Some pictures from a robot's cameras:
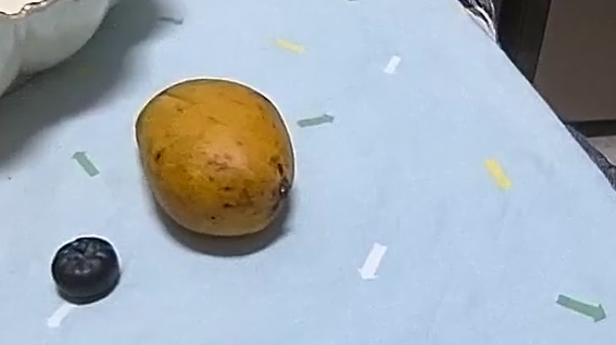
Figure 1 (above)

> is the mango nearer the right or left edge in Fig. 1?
Left.
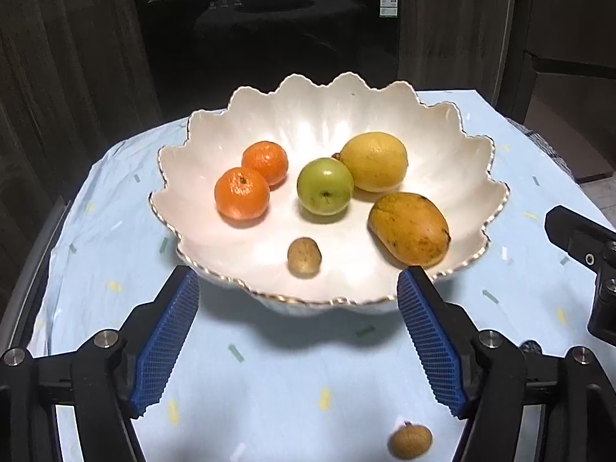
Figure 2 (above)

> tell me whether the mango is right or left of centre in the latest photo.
Right.
